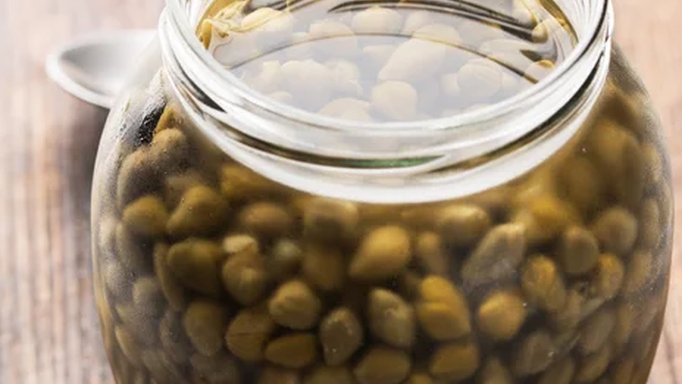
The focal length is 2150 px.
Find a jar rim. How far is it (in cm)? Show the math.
Location: (421, 128)
Endpoints: (165, 31), (610, 27)
Span in pixels = √((610 - 165)² + (31 - 27)²) = 445 px
Physical span ≈ 6.1 cm
Distance = focal length × physical span / span in pixels = 2150 × 6.1 / 445 = 29.5 cm
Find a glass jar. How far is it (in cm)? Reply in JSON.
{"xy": [404, 277], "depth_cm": 29.5}
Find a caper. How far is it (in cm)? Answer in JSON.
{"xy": [381, 255], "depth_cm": 29.4}
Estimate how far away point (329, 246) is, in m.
0.29
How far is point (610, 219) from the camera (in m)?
0.30
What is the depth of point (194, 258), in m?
0.30
